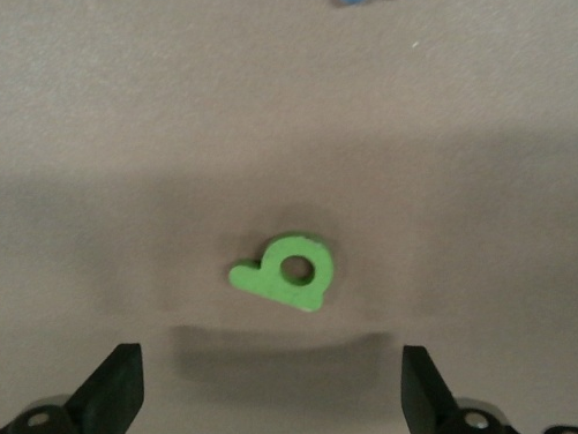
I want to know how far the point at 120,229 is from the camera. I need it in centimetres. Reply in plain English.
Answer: The point at 120,229 is at a depth of 15.5 cm.
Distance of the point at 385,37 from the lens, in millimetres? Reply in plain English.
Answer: The distance between the lens and the point at 385,37 is 137 mm.
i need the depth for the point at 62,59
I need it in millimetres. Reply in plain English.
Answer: The point at 62,59 appears at a camera distance of 144 mm.
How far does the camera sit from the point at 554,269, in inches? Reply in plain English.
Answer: Measured from the camera, the point at 554,269 is 5.9 in away.
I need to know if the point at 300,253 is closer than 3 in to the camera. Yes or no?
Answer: no
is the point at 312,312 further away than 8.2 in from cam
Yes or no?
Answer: no
